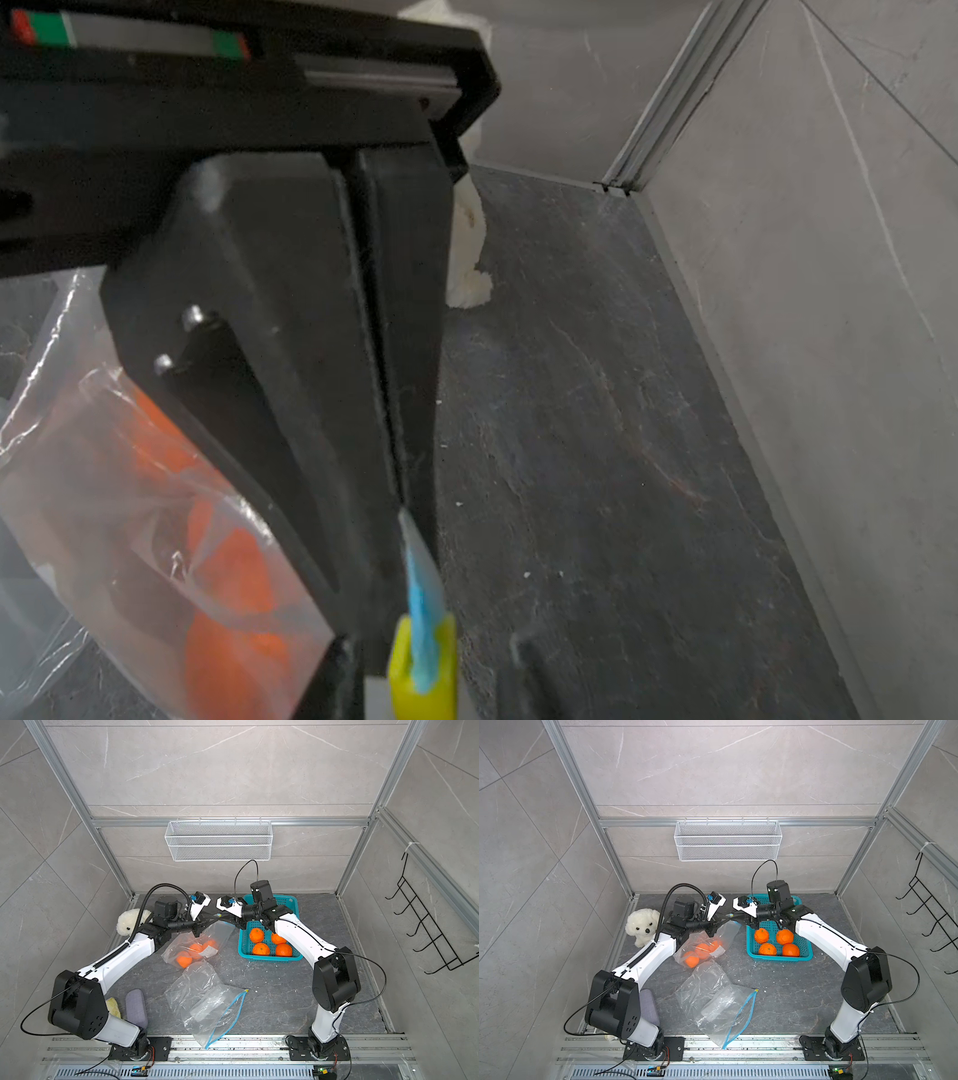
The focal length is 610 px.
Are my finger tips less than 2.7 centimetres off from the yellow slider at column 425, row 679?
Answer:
Yep.
